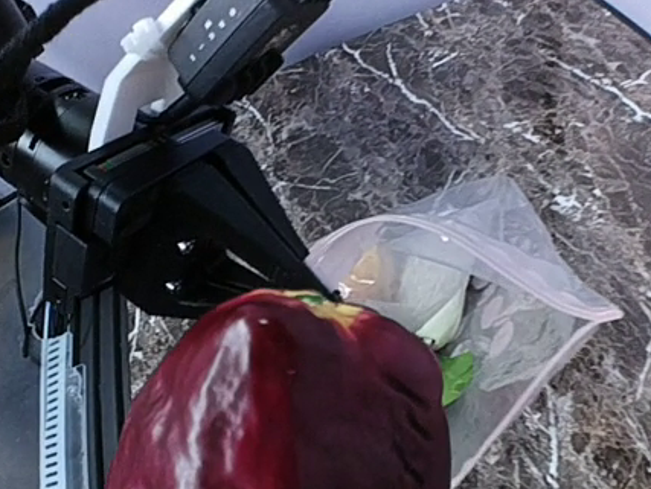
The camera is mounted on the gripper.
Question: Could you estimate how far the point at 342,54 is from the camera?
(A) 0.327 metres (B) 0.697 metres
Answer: B

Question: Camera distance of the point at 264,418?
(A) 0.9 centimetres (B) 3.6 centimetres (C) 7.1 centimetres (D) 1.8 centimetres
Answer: C

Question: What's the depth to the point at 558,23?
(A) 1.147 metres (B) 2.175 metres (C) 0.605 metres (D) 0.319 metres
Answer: C

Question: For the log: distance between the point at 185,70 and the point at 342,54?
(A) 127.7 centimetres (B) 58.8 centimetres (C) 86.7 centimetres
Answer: B

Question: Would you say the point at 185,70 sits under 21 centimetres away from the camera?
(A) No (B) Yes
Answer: B

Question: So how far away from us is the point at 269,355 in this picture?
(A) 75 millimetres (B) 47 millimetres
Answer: A

